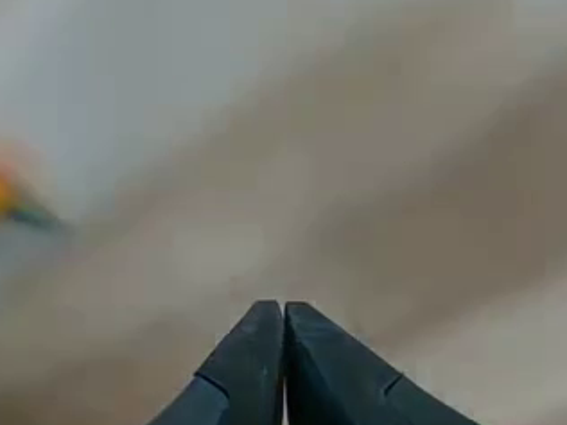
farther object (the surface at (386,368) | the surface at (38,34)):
the surface at (38,34)
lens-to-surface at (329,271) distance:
13.9 centimetres
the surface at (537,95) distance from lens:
12.5 centimetres
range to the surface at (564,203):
13.0 centimetres
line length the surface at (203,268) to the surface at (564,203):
8.2 centimetres
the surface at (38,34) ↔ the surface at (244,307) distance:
8.0 centimetres
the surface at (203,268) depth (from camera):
14.1 centimetres
